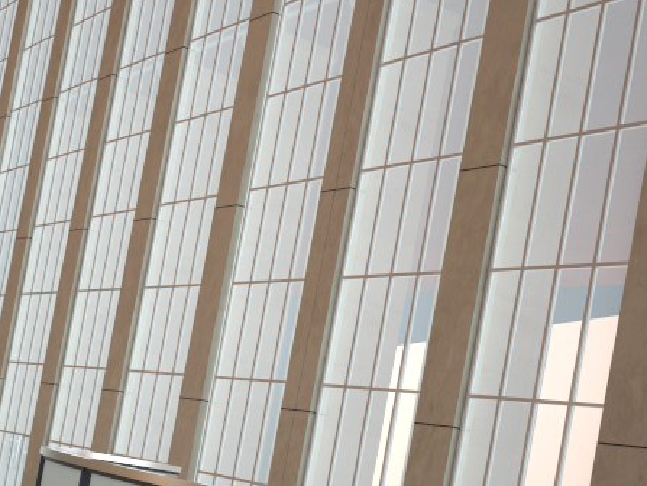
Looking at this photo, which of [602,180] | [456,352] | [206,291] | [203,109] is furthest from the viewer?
[203,109]

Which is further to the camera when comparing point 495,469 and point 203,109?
point 203,109

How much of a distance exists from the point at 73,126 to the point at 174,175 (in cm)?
594

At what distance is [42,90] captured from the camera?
107ft

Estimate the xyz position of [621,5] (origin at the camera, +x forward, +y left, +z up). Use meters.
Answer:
(16.52, -3.60, 2.85)

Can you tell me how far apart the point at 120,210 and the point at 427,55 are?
9.78 meters

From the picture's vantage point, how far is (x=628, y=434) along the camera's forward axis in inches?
565

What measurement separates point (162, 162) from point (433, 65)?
8020 mm

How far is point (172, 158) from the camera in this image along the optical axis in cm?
2569

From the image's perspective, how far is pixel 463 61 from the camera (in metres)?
18.8

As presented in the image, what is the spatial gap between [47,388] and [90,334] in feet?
6.28

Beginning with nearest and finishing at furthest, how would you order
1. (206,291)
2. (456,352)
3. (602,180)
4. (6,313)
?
(602,180), (456,352), (206,291), (6,313)

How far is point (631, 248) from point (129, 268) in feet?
42.7

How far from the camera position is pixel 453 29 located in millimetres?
19178

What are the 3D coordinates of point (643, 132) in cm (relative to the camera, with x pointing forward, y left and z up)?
(1564, -370, 125)

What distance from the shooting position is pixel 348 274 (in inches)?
779

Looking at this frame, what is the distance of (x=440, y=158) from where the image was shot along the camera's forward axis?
61.0ft

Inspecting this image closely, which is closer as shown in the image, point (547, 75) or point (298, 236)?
point (547, 75)

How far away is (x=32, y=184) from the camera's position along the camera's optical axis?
103 feet

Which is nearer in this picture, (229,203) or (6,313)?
(229,203)

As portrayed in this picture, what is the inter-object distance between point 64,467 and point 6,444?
18266 mm

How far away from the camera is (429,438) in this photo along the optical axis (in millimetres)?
17042

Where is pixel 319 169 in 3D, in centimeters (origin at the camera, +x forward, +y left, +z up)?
(2119, 9, 117)
